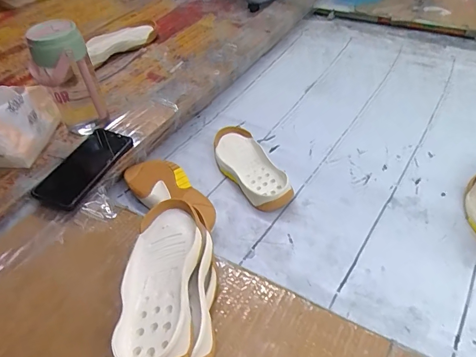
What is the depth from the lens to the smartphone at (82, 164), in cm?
62.0
